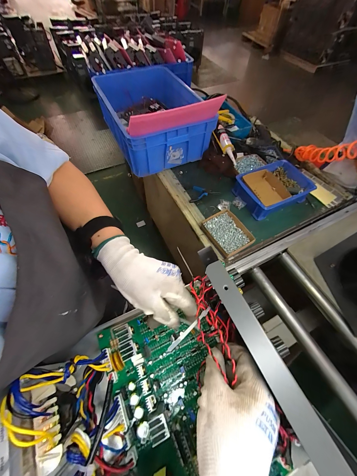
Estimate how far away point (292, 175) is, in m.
0.80
